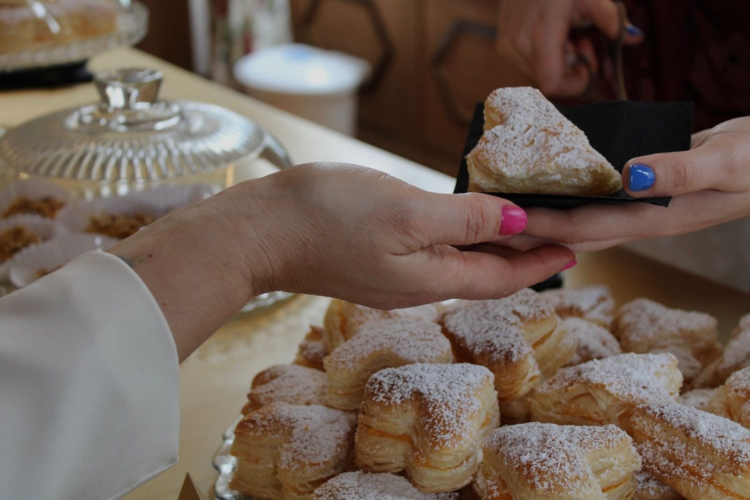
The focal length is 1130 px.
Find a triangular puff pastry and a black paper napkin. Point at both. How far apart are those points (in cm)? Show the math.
Triangular puff pastry: pixel (536, 150), depth ~ 60.2 cm
Black paper napkin: pixel (607, 139), depth ~ 65.1 cm
Difference in the image plane ~ 4.9 cm
Depth difference = 65.1 - 60.2 = 4.9 cm
Distance = sqrt(difference in the image plane**2 + depth difference**2) = sqrt(4.9**2 + 4.9**2) = 6.9 cm
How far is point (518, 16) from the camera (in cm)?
88.5
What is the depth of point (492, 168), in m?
0.600
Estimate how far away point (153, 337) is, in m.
0.520
